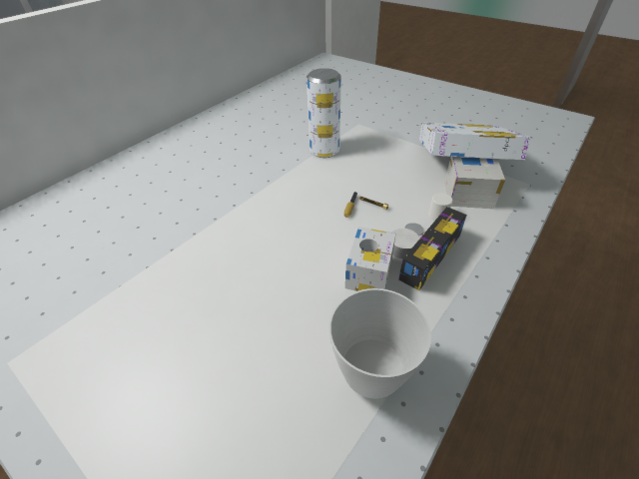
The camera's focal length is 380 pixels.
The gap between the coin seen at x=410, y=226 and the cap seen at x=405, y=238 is 0.010 meters.
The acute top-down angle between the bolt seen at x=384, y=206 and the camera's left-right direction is 32°.
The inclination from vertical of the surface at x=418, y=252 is 90°.
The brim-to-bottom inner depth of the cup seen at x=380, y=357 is 0.068 meters.
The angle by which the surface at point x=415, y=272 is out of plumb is 0°.
